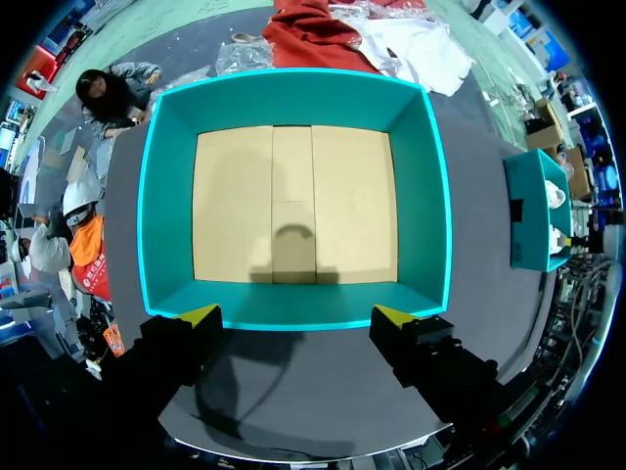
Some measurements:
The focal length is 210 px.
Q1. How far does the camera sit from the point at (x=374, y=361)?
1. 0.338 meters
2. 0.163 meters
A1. 1. 0.338 meters

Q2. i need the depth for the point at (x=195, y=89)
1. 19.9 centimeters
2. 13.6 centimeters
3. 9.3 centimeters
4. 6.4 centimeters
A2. 1. 19.9 centimeters

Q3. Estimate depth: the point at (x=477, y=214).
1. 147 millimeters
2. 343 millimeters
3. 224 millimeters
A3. 2. 343 millimeters

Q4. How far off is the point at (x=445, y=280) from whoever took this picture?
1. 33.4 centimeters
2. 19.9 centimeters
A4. 2. 19.9 centimeters

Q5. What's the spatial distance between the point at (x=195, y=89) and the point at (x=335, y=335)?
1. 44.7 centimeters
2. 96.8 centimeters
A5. 1. 44.7 centimeters

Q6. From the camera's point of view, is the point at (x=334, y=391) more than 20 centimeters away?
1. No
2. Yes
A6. 2. Yes

